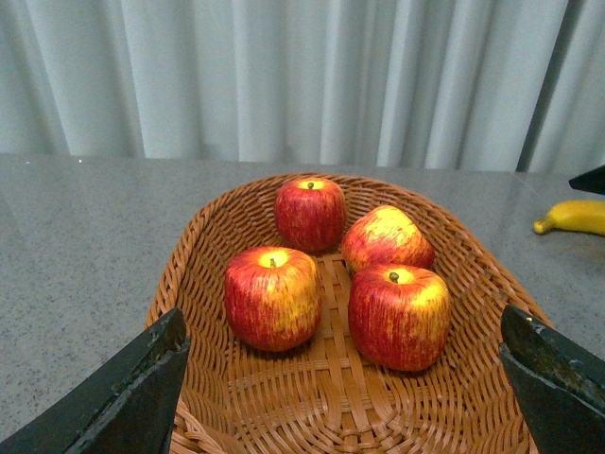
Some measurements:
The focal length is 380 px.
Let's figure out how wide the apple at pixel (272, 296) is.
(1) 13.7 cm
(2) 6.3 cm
2
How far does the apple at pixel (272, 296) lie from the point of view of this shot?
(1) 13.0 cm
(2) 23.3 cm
2
